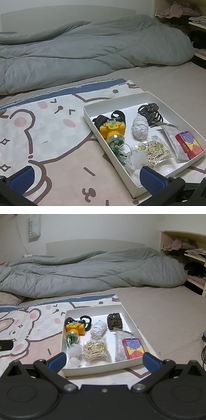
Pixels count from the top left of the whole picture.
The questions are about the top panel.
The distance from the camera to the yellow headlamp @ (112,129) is forty-two centimetres.
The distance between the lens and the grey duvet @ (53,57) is seventy-six centimetres.
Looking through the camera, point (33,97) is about sixty-two centimetres away.
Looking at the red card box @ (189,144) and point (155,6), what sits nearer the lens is the red card box @ (189,144).
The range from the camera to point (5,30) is ninety-four centimetres.
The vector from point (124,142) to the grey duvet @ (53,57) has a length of fifty-seven centimetres.
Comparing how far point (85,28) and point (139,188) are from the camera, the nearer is point (139,188).
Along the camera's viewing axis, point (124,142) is forty centimetres out.
